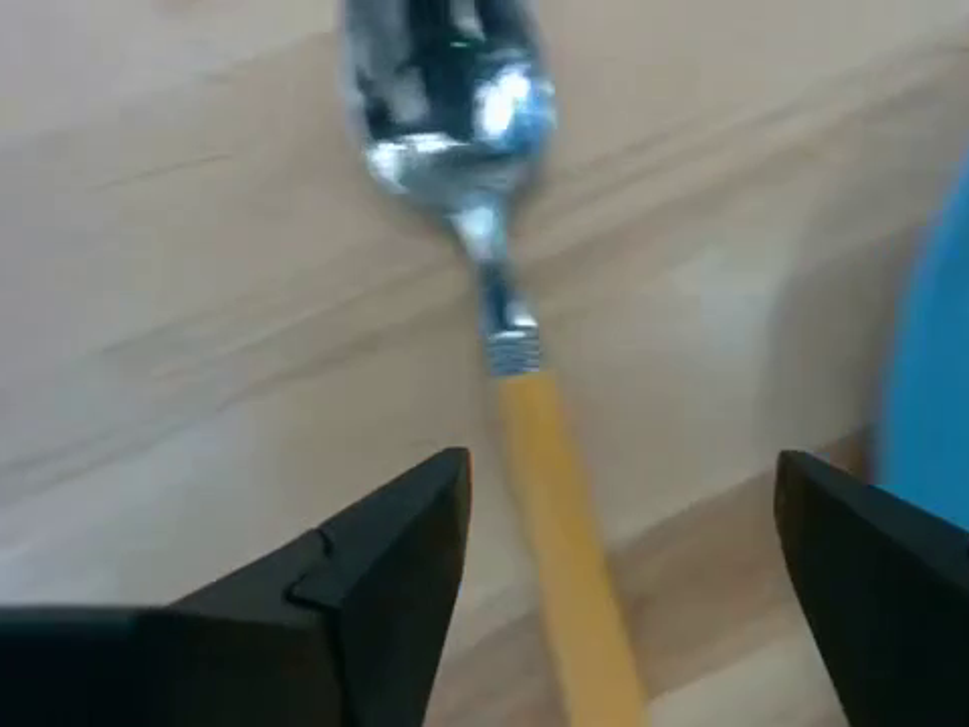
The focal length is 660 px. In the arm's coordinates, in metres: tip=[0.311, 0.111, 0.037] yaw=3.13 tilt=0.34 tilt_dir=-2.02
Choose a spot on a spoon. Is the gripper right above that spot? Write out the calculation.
Spoon: at (501, 346)
Spot straight below the gripper: (586, 436)
Offset right in the picture ~ -0.020 m
Offset up in the picture ~ 0.023 m
Picture right, in the arm's axes = (cos(yaw), sin(yaw)) = (cos(3.13), sin(3.13)) = (-1.000, 0.012)
Picture up, in the arm's axes = (-sin(yaw), cos(yaw)) = (-0.012, -1.000)
Move = offset right * picture right + offset up * picture up = -0.020 * (-1.000, 0.012) + 0.023 * (-0.012, -1.000) = (0.020, -0.023) m
Goal = tip + move = (0.311, 0.111) + (0.020, -0.023) = (0.331, 0.088) m
Length of the move = sqrt(0.020**2 + (-0.023)**2) = 0.030 m
Lined up (within 0.02 m)? 0.030 >= 0.02, so no
